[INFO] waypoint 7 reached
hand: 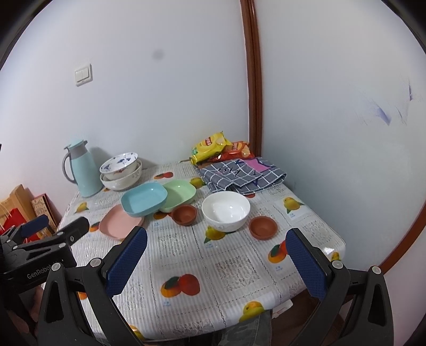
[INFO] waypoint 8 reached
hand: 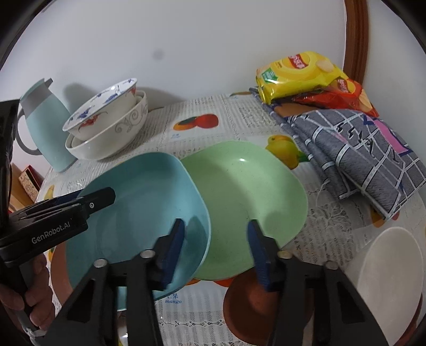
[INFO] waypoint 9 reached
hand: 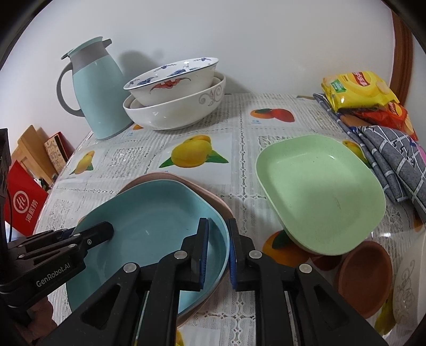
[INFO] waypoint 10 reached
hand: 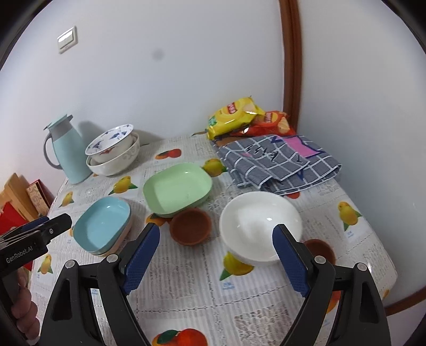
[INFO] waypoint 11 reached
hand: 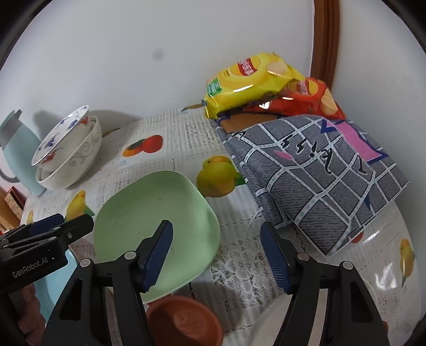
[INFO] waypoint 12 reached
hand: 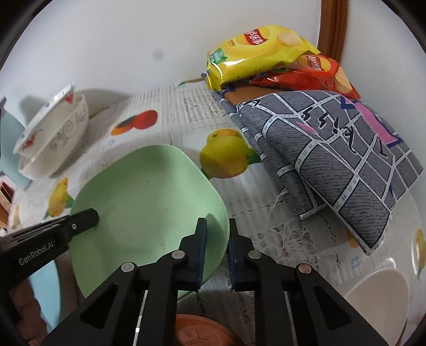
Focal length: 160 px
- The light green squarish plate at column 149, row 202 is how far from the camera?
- 15.0 cm
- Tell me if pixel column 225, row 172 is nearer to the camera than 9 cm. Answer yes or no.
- no
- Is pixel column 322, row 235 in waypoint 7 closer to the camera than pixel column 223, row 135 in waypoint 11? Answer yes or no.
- no
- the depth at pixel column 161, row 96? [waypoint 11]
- 33.8 cm
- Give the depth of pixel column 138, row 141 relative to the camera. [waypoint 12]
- 19.9 cm
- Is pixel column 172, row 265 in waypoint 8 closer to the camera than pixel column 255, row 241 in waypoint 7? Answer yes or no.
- yes
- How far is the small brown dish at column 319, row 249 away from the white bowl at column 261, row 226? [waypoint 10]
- 11.1 cm
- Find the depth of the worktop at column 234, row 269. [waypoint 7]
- 31.6 cm
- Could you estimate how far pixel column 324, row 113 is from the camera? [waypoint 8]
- 19.5 cm
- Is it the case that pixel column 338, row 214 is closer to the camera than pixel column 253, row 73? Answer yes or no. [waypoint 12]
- yes
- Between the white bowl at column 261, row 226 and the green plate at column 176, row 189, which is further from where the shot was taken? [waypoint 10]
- the green plate
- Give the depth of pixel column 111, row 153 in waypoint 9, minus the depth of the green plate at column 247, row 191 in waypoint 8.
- 7.6 cm
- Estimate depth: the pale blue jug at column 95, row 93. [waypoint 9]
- 22.9 cm
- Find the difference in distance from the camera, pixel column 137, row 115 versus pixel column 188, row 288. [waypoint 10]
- 29.2 cm
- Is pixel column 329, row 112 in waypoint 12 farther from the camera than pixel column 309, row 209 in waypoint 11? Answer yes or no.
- yes
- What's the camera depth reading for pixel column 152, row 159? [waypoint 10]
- 46.7 cm
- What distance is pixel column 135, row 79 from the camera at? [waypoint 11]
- 28.4 cm
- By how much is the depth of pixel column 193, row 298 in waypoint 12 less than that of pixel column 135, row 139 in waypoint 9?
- 17.3 cm
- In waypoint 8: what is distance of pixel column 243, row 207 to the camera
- 17.3 cm
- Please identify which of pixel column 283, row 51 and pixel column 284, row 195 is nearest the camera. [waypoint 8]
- pixel column 284, row 195
